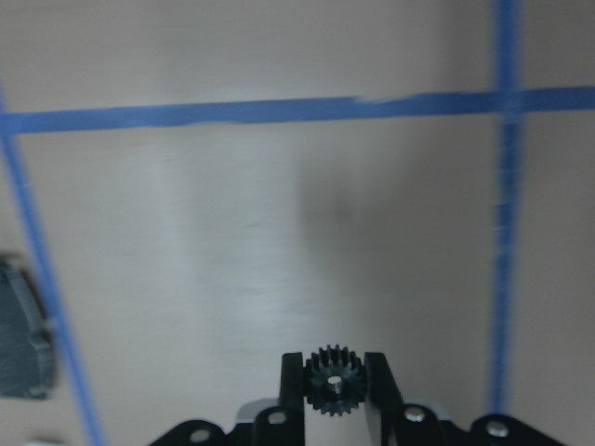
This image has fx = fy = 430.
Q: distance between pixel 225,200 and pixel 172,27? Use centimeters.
Around 8.1 centimeters.
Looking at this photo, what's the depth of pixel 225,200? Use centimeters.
Around 21.3 centimeters.
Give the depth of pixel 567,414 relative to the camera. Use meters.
Around 0.234 meters.
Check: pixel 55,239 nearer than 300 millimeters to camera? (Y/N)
Y.
